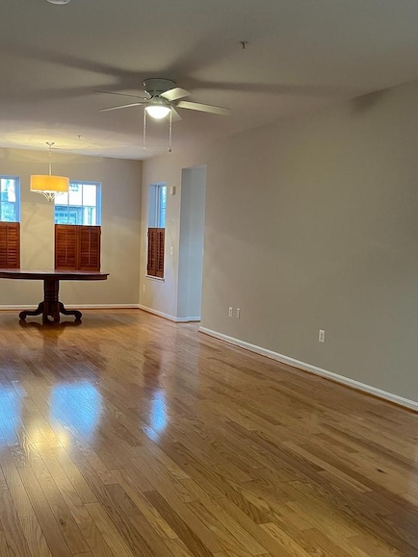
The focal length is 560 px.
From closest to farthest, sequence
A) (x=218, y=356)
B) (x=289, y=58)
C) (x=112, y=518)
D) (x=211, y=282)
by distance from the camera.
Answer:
(x=112, y=518), (x=289, y=58), (x=218, y=356), (x=211, y=282)

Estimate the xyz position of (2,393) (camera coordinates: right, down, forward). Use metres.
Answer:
(-1.60, 0.90, 4.27)

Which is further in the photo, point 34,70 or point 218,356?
point 218,356

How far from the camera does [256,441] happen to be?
348cm

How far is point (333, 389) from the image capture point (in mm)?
4895

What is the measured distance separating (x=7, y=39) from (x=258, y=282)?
3567 mm

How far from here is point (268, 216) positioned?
6187 mm

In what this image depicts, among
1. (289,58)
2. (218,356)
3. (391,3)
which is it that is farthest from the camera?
(218,356)

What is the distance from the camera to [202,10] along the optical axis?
3241 millimetres

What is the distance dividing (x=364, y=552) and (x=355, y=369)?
280cm

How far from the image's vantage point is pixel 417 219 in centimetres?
438

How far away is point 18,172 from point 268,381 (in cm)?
576

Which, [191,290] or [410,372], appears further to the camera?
[191,290]

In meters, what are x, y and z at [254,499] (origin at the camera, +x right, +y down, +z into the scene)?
(0.22, 1.06, 2.65)

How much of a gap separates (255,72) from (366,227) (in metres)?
1.56

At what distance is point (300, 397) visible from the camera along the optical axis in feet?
14.9

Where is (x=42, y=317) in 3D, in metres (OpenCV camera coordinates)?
(-2.35, 0.56, 7.87)

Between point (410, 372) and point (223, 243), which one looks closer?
point (410, 372)

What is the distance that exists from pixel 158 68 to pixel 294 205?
207 cm

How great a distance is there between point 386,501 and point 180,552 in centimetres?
112

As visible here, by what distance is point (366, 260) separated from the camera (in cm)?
484

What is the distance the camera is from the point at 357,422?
396cm

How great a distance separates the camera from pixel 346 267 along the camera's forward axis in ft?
16.6
